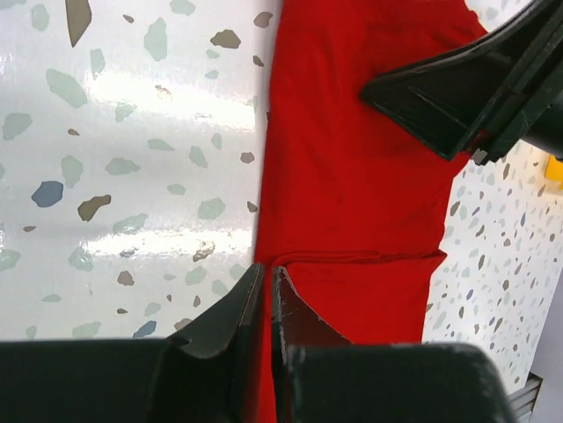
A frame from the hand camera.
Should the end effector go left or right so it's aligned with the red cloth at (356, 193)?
Right
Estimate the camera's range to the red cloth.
11.1 in
